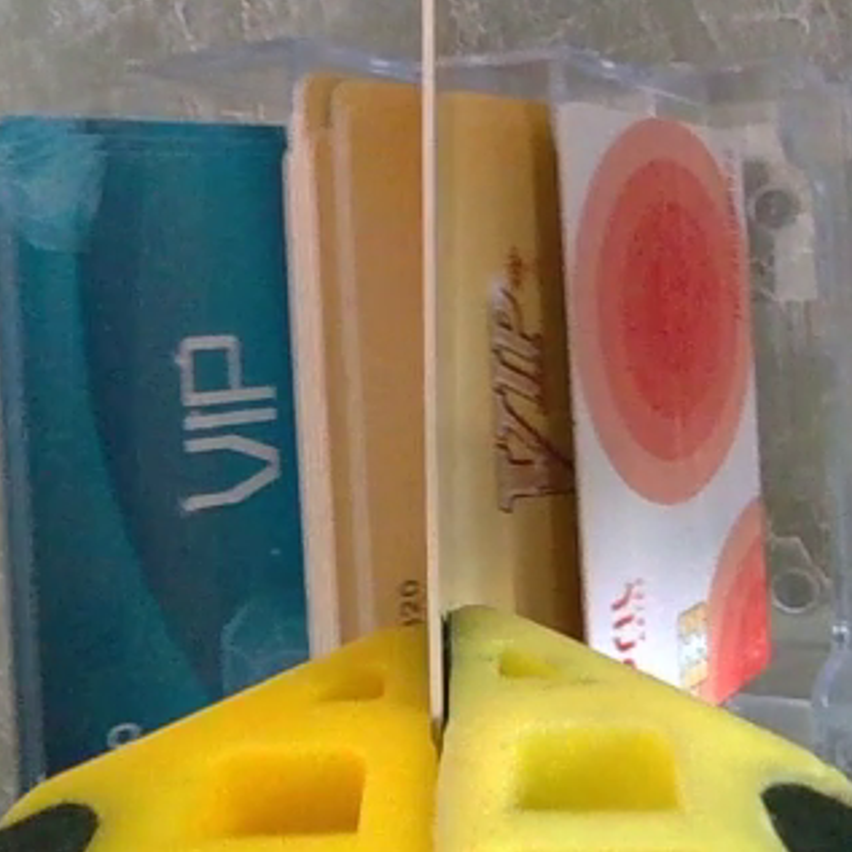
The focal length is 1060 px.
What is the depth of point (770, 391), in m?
0.191
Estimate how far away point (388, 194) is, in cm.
12.0
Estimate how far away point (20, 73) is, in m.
0.262
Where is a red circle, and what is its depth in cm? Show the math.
Location: (659, 248)
Opposite edges: (659, 122), (659, 501)
Apparent size = 501 - 122 = 379 px
Real size ≈ 5.2 cm
Depth = focal length · real size / apparent size = 1060 · 5.2 / 379 = 14.5 cm
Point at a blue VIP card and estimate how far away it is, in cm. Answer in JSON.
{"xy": [141, 235], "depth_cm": 11.9}
